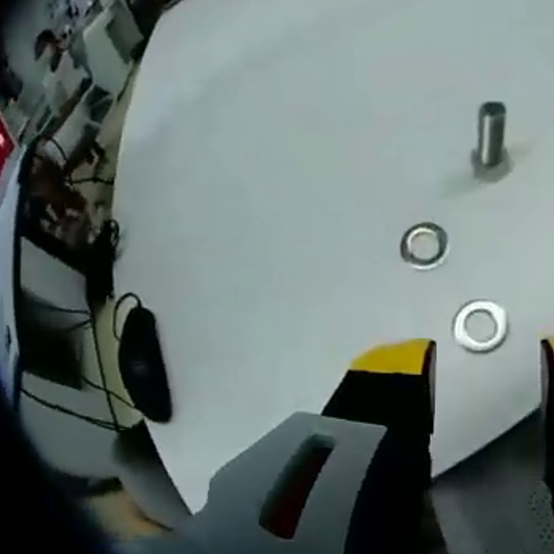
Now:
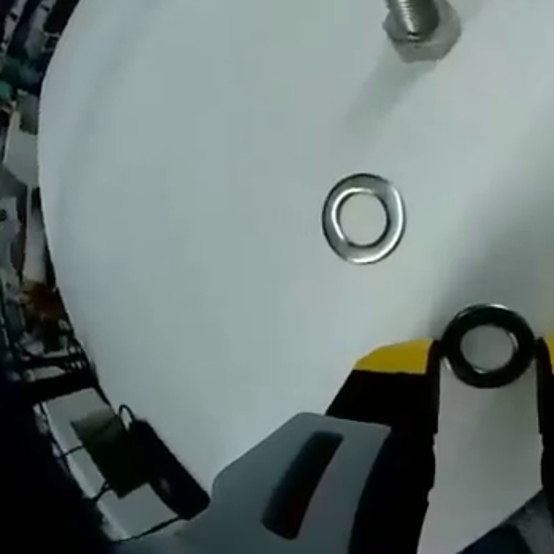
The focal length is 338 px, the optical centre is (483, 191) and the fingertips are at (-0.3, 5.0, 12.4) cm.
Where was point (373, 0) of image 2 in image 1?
[467, 133]
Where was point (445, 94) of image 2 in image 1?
[496, 200]
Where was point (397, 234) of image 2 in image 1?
[442, 260]
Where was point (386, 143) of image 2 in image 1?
[452, 214]
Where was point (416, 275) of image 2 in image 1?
[444, 285]
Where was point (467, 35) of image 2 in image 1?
[515, 172]
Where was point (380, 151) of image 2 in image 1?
[446, 216]
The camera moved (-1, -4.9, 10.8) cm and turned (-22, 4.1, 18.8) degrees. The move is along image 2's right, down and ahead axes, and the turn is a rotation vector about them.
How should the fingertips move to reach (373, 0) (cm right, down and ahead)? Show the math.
Match in image 1: (467, 133)
Lens distortion: too large to triangulate
Depth by eye ≈ 14.4 cm
Right of the camera ≈ -5.6 cm
Down from the camera ≈ -9.6 cm
Offset = (right, down, depth) − fingertips = (-5.6, -9.6, 14.4) − (-0.3, 5.0, 12.4) = (-5.3, -14.6, 2.0) cm
Is that point where the fingertips would close? no
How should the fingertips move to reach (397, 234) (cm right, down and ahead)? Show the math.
Match in image 1: (442, 260)
Lens distortion: small
Without the rotation = (442, 260) rotated by (22, -4.1, -18.8) degrees = (421, 145)
Parallax in y = 145 − 234 = -89 px
Pixels from centre = 145 − 191 = -46 px
Depth = (focal length × move down − pixels from centre × move ahead) ÷ parallax = (338 × (-4.9) − (-46) × 10.8) ÷ (-89) = (-1656.2 − (-496.8)) ÷ (-89) = -1159.4 ÷ (-89) = 13.0 cm
Right of the camera = (x − centre x) × depth ÷ focal length = (397 − 483) × 13.0 ÷ 338 = -3.3 cm
Down from the camera = (y − centre y) × depth ÷ focal length = (234 − 191) × 13.0 ÷ 338 = 1.7 cm
Offset = (right, down, depth) − fingertips = (-3.3, 1.7, 13.0) − (-0.3, 5.0, 12.4) = (-3.0, -3.3, 0.6) cm
Is that point where the fingertips would close? no
